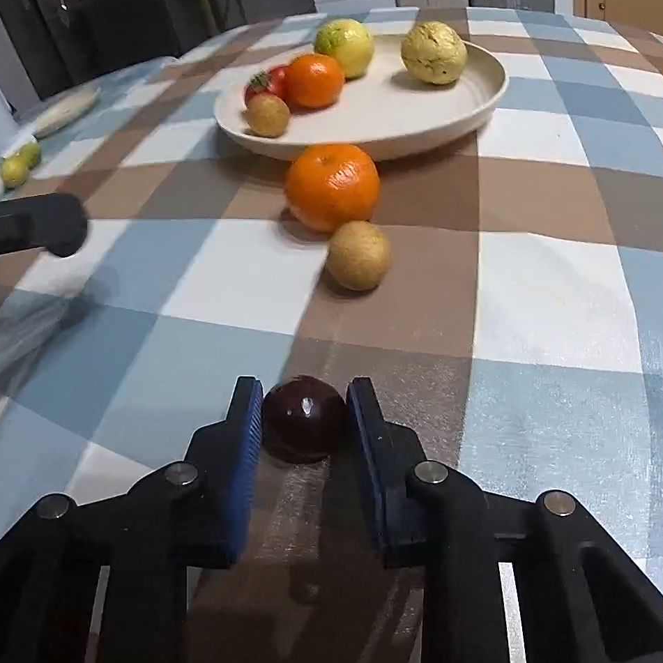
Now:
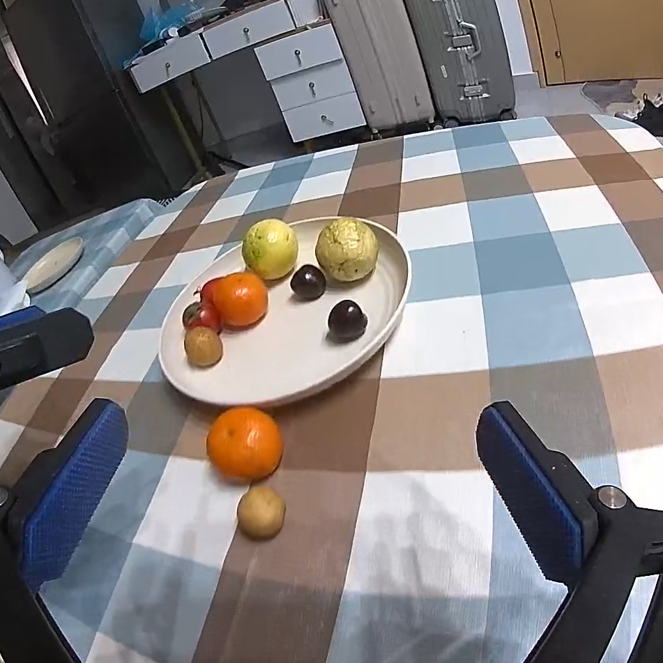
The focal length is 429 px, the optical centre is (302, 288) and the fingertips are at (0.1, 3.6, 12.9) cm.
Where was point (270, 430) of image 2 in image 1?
[369, 166]
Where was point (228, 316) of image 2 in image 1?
[298, 95]
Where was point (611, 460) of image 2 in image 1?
out of view
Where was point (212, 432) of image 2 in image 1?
[297, 166]
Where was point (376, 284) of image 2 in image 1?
[461, 90]
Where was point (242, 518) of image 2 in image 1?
[340, 252]
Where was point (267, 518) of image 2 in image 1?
[375, 249]
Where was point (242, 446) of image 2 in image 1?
[339, 175]
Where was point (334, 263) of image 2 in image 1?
[424, 59]
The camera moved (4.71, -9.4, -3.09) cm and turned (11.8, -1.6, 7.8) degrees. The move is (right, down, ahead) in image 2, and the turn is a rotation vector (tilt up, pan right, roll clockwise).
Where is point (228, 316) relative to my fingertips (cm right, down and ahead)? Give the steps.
In image 1: (298, 95)
Lens distortion: too large to triangulate
Estimated depth ~ 31.4 cm
Right of the camera = (x - centre x) * depth / focal length = (228 - 302) * 31.4 / 429 = -5.4 cm
Down from the camera = (y - centre y) * depth / focal length = (316 - 288) * 31.4 / 429 = 2.0 cm
From the fingertips = (right, down, depth) - fingertips = (-5.4, 2.0, 31.4) - (0.1, 3.6, 12.9) = (-5.5, -1.6, 18.5) cm
Between the fingers? no
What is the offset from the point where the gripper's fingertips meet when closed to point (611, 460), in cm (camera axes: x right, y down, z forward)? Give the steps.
In image 1: out of view, so can't triangulate
Estimated depth ~ 15.2 cm
Right of the camera ~ 14.7 cm
Down from the camera ~ 8.2 cm
From the fingertips = (right, down, depth) - fingertips = (14.7, 8.2, 15.2) - (0.1, 3.6, 12.9) = (14.6, 4.6, 2.3) cm
Between the fingers? no
